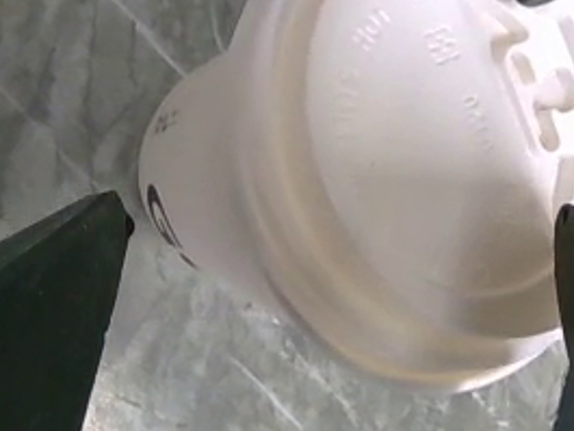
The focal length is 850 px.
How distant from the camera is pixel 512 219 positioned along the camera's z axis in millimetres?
146

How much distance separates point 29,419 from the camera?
11.7 centimetres

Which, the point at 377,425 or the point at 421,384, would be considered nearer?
the point at 421,384

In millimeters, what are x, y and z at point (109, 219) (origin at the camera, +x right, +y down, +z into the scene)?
(-29, 0, 147)

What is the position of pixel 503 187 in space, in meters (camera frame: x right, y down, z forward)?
(0.038, -0.005, 0.146)

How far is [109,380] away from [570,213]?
15.1cm

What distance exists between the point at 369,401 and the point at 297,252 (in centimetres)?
15.6

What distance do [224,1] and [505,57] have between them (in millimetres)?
129

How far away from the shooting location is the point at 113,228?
5.92 inches

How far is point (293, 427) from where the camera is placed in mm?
270

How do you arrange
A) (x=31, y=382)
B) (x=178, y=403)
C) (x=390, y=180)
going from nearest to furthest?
(x=31, y=382), (x=390, y=180), (x=178, y=403)

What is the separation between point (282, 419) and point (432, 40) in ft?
0.52

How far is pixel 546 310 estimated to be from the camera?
0.486 feet

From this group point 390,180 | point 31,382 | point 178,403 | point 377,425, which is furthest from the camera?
point 377,425

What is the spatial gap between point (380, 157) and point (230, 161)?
2.5 cm

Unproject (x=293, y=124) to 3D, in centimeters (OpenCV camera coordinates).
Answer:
(0.1, -1.4, 13.3)

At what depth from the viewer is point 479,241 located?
143mm

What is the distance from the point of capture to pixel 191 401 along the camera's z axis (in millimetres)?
255

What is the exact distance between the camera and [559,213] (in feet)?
0.48

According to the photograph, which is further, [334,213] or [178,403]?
[178,403]

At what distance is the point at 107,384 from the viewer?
24.5cm
